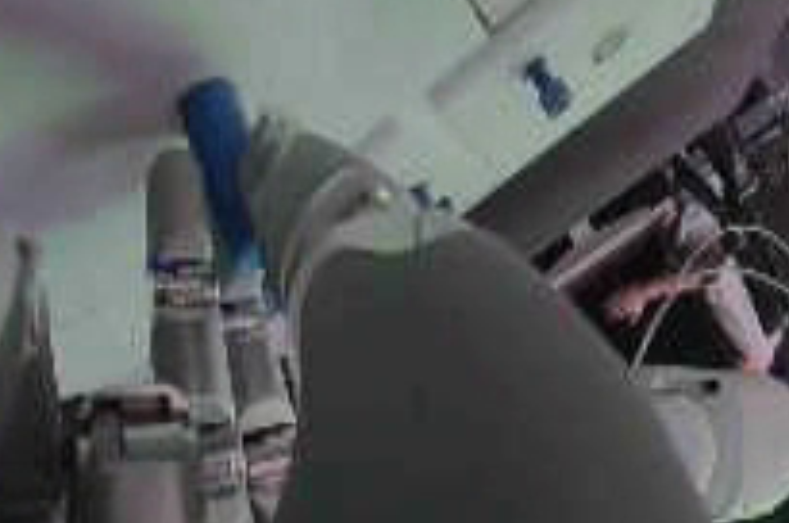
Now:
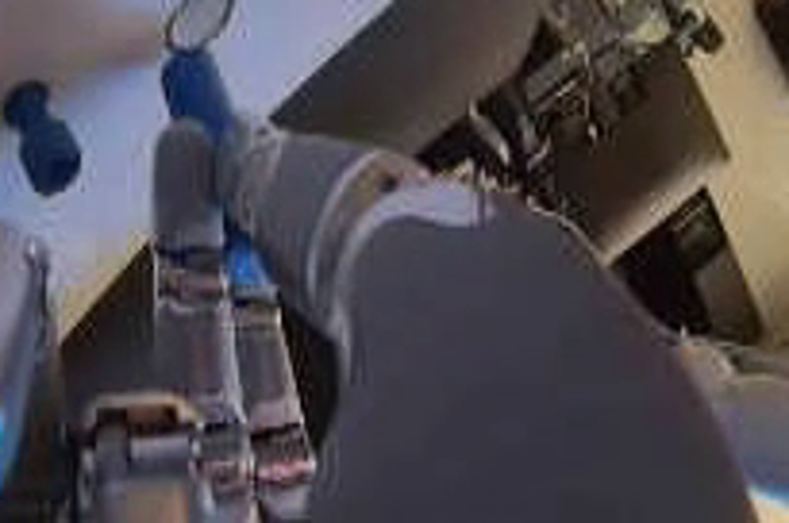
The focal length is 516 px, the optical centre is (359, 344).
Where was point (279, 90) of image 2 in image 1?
[608, 95]
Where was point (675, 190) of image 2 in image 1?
out of view
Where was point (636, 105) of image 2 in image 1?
out of view
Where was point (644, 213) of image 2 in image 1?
out of view
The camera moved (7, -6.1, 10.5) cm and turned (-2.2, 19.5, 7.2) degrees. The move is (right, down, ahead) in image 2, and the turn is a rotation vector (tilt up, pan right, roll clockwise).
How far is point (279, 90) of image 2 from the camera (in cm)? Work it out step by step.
Same point in image 1: (608, 95)
Lens distortion: too large to triangulate
Estimated depth ~ 21.2 cm
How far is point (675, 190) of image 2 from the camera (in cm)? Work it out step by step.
Same point in image 1: out of view, so can't triangulate
Estimated depth ~ 124.2 cm
